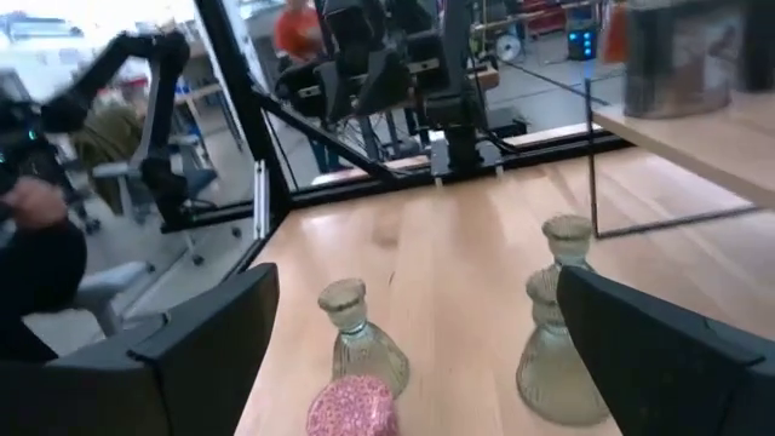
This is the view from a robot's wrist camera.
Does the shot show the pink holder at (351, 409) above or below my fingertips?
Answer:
below
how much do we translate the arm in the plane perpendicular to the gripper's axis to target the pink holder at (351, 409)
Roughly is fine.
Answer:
left by 34 mm, then down by 162 mm
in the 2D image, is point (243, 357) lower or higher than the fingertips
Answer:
lower
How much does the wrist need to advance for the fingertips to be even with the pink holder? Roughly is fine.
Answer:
109 mm
